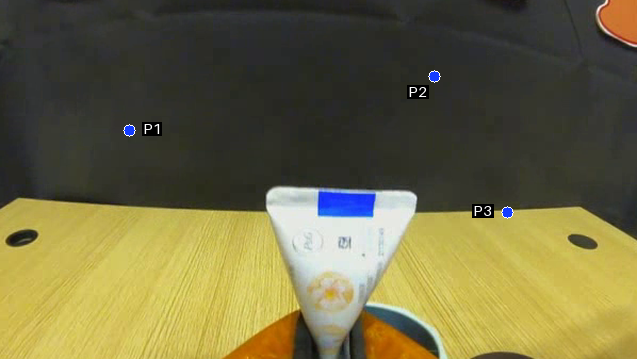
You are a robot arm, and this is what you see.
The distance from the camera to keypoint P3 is 508 mm.
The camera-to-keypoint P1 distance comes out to 429 mm.
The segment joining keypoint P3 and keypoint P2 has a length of 293 mm.
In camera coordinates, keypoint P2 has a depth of 403 mm.
